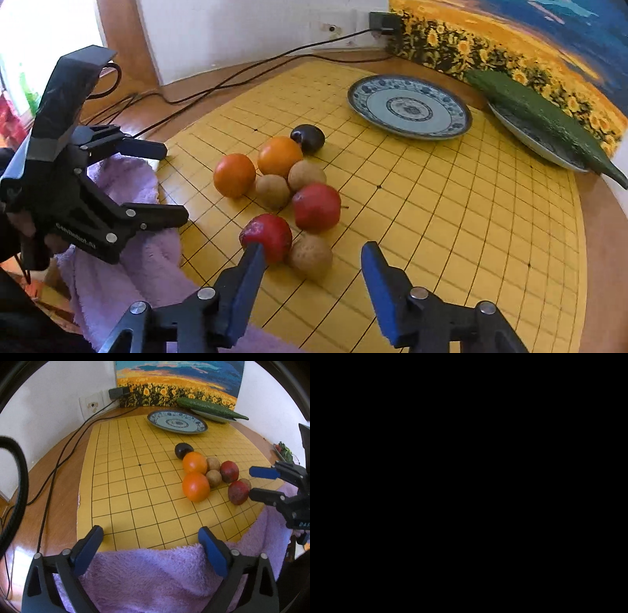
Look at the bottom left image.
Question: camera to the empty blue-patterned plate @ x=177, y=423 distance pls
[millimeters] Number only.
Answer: 252

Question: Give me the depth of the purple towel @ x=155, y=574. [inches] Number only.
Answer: 3.4

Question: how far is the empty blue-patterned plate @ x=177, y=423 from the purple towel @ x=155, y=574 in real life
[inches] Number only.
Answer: 11.9

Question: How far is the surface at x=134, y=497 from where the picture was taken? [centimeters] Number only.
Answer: 13.9

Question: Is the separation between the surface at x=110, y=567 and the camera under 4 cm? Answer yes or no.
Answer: no

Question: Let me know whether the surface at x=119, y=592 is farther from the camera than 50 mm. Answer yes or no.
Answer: yes

